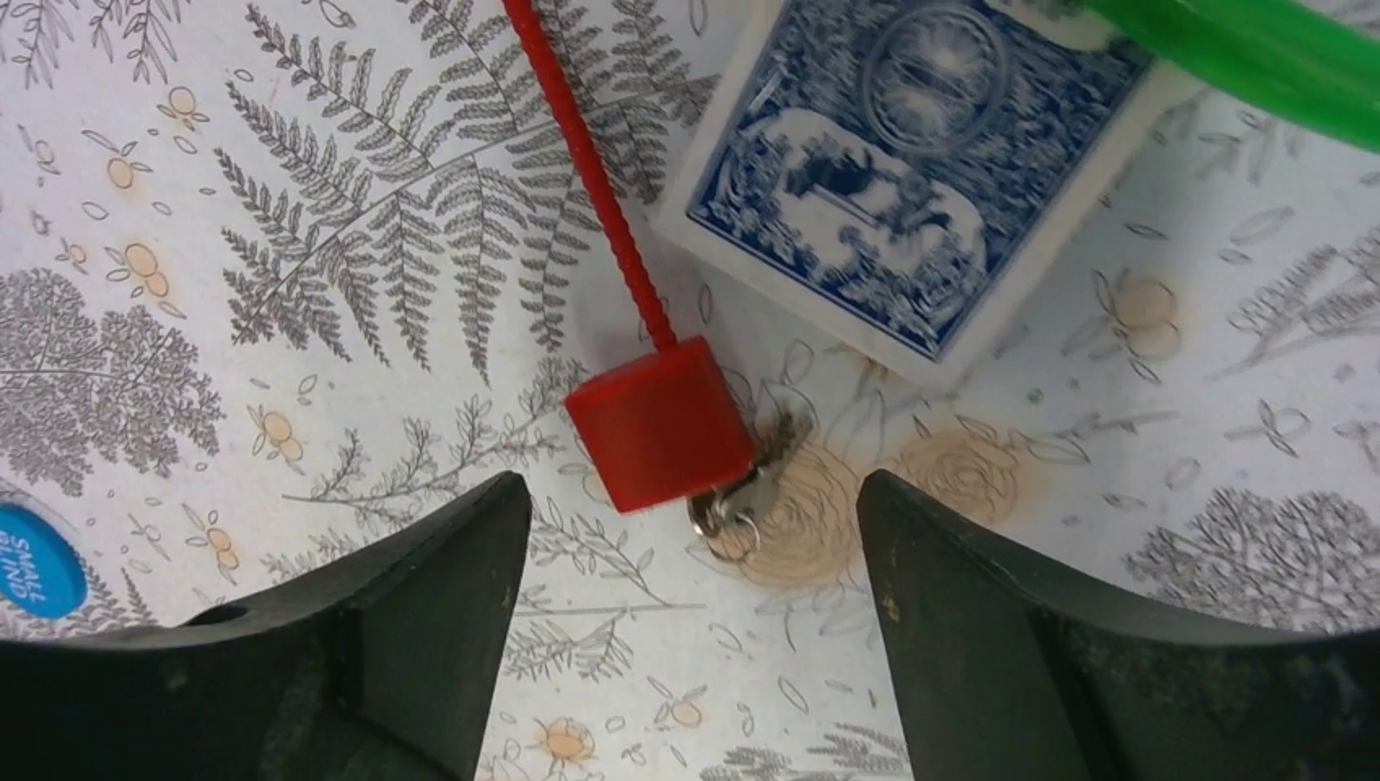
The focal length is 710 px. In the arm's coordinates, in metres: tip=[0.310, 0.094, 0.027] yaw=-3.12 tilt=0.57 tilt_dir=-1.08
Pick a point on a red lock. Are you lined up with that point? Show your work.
Red lock: pixel (653, 414)
Where the gripper would land: (701, 471)
Gap right in the image ≈ -0.011 m
Gap up in the image ≈ 0.012 m
Image right, in the arm's axes = (cos(yaw), sin(yaw)) = (cos(-3.12), sin(-3.12)) = (-1.000, -0.022)
Image up, in the arm's axes = (-sin(yaw), cos(yaw)) = (0.022, -1.000)
Move = gap right · image right + gap up · image up = -0.011 · (-1.000, -0.022) + 0.012 · (0.022, -1.000) = (0.011, -0.012) m
New position = tip + move = (0.310, 0.094) + (0.011, -0.012) = (0.321, 0.082) m
Distance to move = √(0.011² + (-0.012)²) = 0.016 m
Lined up (within 0.02 m)? 0.016 < 0.02, so yes
